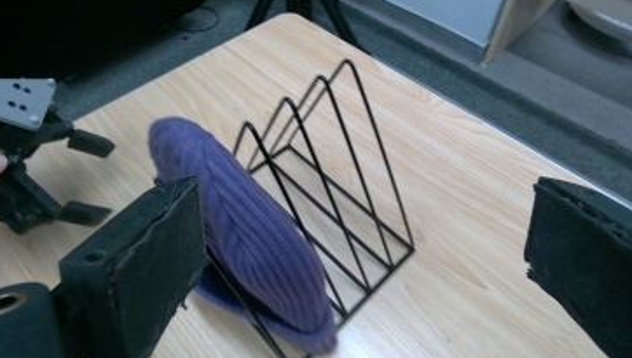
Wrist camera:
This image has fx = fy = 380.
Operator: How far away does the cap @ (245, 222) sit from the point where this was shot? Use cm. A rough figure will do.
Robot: 21 cm
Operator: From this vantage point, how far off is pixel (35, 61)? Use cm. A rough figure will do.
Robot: 123 cm
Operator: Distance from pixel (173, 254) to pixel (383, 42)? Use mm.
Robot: 1595 mm
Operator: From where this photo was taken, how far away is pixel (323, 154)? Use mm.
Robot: 447 mm
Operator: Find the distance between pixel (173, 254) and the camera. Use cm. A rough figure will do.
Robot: 8 cm
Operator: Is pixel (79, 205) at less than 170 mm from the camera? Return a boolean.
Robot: false
